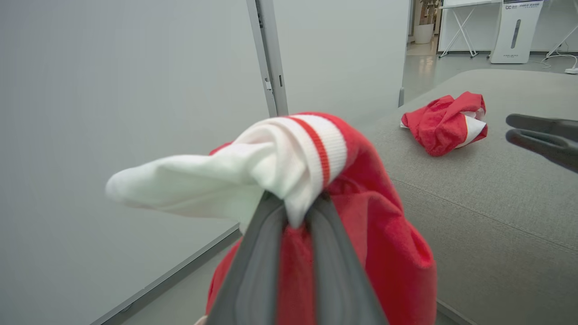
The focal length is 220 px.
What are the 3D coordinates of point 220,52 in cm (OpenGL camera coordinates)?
(-17.5, 26.6, -56.0)

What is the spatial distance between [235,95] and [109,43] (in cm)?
29.1

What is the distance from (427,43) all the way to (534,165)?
499.1 centimetres

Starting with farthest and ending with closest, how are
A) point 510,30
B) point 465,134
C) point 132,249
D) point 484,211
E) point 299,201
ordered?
point 510,30 → point 132,249 → point 465,134 → point 484,211 → point 299,201

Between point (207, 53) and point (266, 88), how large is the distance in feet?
0.663

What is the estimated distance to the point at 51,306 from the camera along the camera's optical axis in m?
0.436

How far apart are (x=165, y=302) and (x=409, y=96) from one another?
7.454 feet

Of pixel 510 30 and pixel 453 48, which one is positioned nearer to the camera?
pixel 510 30

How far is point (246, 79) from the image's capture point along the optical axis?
63.0 cm

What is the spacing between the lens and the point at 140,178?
0.272ft

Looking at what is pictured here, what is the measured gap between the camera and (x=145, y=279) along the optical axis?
1.871 ft

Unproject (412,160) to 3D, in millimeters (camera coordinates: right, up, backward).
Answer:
(254, -8, -452)

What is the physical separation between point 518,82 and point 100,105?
1.250 m

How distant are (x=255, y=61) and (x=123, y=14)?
318 mm

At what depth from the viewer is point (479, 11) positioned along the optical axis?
275.1 centimetres

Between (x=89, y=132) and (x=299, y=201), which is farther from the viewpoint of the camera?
(x=89, y=132)

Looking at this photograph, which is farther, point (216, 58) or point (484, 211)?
point (216, 58)

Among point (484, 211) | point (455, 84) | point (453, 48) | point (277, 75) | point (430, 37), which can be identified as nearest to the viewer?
point (484, 211)

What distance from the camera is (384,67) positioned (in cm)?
114.2

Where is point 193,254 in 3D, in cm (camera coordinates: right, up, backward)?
(-28.5, -29.6, -65.4)

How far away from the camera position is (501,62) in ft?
8.393

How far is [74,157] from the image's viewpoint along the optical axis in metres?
0.413

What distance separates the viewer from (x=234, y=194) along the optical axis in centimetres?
8.9
